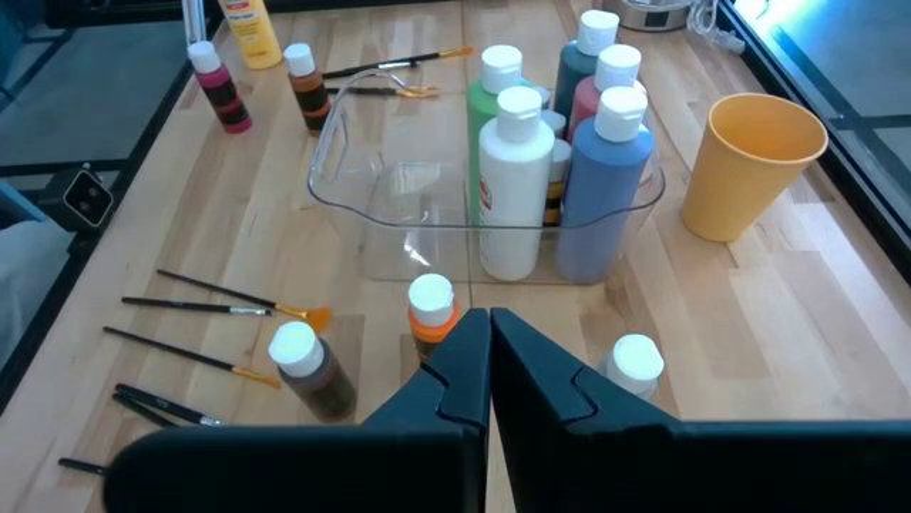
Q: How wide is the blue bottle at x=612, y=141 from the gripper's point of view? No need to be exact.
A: Approx. 0.04 meters.
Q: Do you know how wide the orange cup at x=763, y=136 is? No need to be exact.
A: Approx. 0.07 meters.
